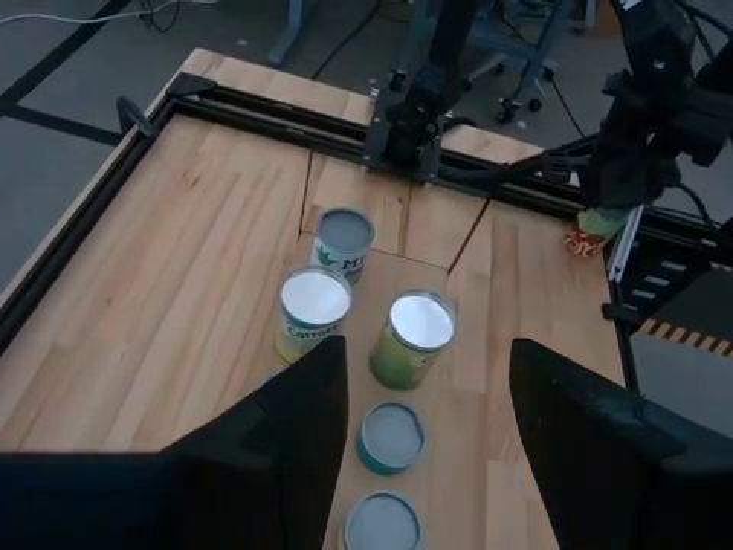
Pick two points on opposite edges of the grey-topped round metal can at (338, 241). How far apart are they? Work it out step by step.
Physical span ≈ 5.5 cm
Edges: (317, 234), (366, 251)
Apparent span = √((366 − 317)² + (251 − 234)²) = 52 px
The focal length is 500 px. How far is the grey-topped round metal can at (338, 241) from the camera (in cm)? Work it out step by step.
Depth = focal length × physical span ÷ apparent span = 500 × 5.5 ÷ 52 = 52.9 cm
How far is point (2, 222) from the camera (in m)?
1.58
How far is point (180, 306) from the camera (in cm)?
58.0
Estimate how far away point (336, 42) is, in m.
2.71
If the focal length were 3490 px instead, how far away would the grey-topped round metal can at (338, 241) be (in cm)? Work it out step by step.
Depth = focal length × physical span ÷ apparent span = 3490 × 5.5 ÷ 52 = 369.1 cm
